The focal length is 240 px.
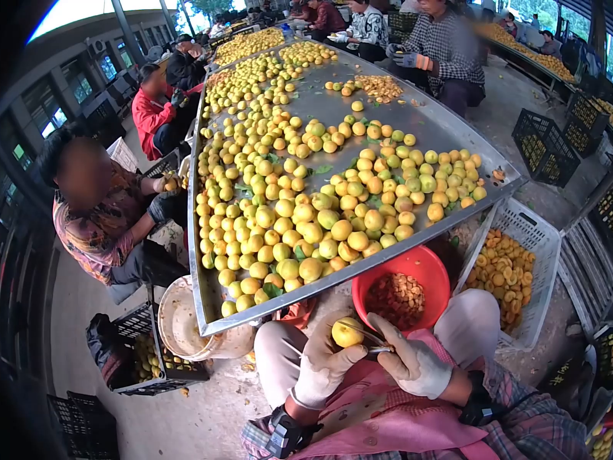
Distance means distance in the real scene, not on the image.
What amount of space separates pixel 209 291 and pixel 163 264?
0.29 m

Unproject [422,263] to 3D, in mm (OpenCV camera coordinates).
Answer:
(388, 113, 718)

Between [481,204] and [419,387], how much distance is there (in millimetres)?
497

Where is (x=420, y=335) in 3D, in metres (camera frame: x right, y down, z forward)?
(0.283, 0.270, 0.501)

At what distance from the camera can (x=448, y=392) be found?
8.65 inches

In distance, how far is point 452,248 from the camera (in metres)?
0.89

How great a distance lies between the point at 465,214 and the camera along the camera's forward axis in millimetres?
494

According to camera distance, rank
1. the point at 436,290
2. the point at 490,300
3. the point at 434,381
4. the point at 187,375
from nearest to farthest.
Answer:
1. the point at 434,381
2. the point at 490,300
3. the point at 436,290
4. the point at 187,375

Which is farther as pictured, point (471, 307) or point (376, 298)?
point (376, 298)

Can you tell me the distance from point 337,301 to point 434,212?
0.55 m

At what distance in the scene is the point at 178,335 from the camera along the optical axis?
0.73m

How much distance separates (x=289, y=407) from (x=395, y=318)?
2.021ft

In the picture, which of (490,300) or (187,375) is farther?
(187,375)

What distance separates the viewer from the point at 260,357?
472 millimetres

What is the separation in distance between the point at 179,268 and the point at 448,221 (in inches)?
34.76

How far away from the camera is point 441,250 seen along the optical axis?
906 mm

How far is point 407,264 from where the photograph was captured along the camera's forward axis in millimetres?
830

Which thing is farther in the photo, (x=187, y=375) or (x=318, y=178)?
(x=187, y=375)

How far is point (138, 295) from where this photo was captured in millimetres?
1086

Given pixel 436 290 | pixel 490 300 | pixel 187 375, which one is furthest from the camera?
pixel 187 375

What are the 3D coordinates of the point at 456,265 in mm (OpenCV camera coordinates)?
(667, 161, 889)

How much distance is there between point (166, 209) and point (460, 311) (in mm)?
956

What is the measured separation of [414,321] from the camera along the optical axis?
0.74 m
